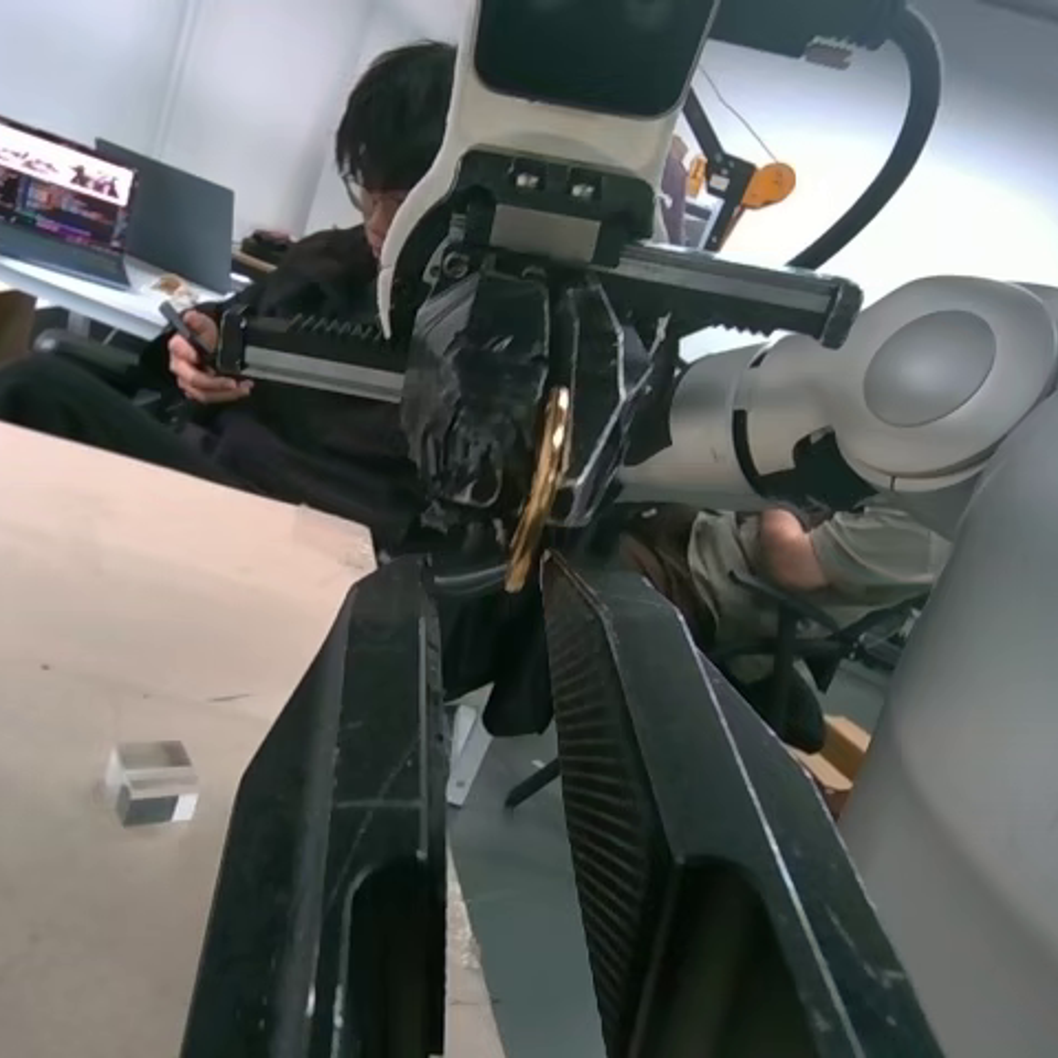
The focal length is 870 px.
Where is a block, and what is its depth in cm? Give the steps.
Pixel: (150, 781)
Opposite edges: (107, 786), (197, 780)
Span in the image = √((197 − 107)² + (786 − 780)²) = 90 px
Real span ≈ 3.4 cm
Depth = focal length × real span ÷ span in the image = 870 × 3.4 ÷ 90 = 32.9 cm
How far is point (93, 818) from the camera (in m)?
0.329
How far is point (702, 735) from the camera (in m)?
0.065
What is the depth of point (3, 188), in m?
1.445
